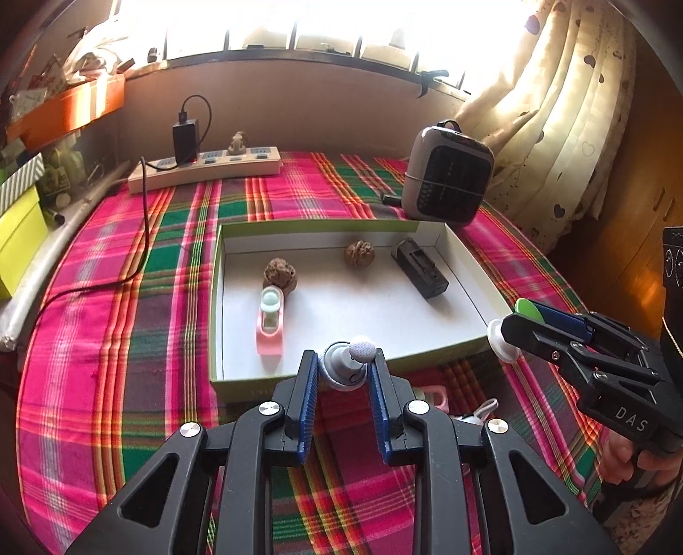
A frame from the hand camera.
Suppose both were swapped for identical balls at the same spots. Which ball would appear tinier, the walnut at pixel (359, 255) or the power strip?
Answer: the power strip
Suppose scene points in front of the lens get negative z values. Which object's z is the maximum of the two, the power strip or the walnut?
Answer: the walnut
